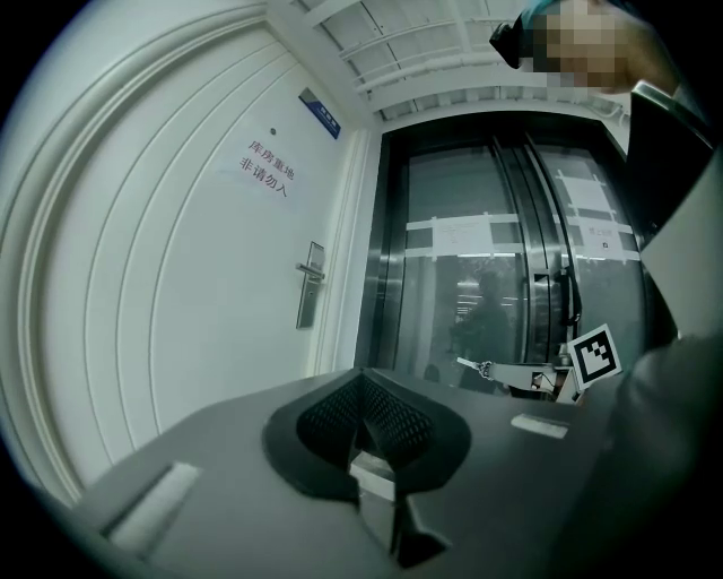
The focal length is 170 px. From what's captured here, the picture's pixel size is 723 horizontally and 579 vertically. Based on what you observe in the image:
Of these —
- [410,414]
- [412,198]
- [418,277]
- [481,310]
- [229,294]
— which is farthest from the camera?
[412,198]

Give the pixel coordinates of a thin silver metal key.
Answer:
(472, 364)

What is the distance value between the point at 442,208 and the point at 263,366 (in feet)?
3.827

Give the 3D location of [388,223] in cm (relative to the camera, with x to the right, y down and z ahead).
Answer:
(16.4, -38.8, 99.3)

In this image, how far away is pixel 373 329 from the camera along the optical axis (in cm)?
87.4

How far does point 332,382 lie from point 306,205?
64.8 cm

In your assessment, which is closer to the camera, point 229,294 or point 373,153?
point 229,294

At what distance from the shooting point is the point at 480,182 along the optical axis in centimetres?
82.3

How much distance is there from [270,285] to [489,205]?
1.149m

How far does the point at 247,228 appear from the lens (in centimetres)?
41.4

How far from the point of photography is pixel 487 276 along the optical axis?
0.737m

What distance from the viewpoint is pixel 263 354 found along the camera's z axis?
1.536 feet

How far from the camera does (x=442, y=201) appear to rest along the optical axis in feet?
3.032

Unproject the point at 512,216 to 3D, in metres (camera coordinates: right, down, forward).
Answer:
(0.823, -0.384, 0.707)

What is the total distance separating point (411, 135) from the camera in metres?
1.081

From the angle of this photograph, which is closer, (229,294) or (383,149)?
(229,294)

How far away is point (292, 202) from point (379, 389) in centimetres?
62.0

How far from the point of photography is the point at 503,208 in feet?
2.422
